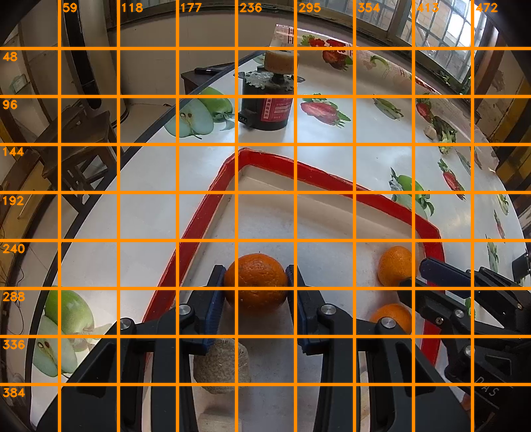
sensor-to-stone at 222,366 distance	0.082m
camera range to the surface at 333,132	0.225m
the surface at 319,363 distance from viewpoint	0.106m
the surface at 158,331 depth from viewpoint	0.062m
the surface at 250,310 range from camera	0.099m
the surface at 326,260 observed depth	0.143m
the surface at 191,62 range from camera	1.064m
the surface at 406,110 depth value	0.325m
